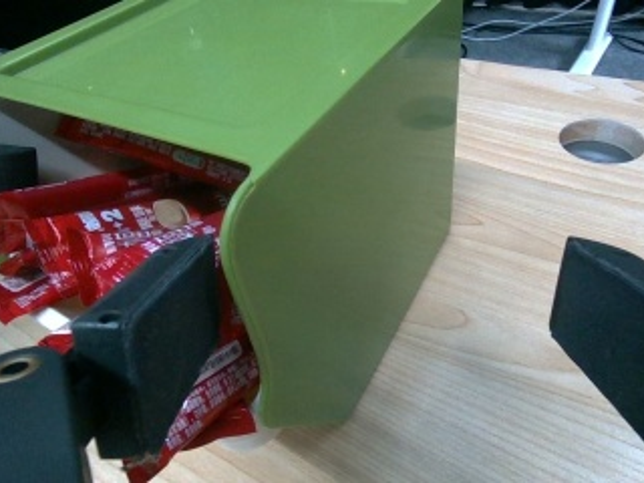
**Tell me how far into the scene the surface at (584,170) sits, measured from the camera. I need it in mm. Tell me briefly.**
Roughly 255 mm.

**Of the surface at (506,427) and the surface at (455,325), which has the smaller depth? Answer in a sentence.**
I'd say the surface at (506,427).

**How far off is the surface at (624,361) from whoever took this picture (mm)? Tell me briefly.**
Roughly 74 mm.

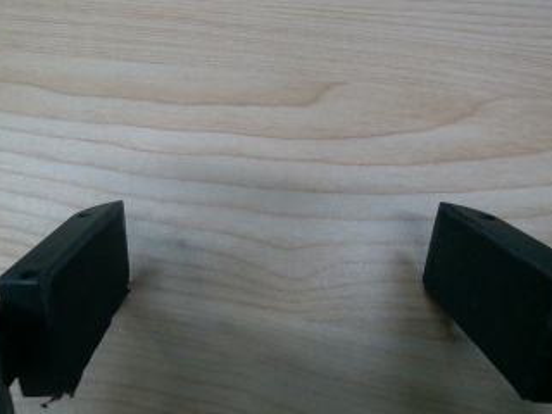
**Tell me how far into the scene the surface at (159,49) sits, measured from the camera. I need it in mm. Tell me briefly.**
Roughly 142 mm.

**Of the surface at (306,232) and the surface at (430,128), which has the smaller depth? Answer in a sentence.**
I'd say the surface at (306,232).

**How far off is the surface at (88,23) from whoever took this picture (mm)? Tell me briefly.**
Roughly 147 mm.

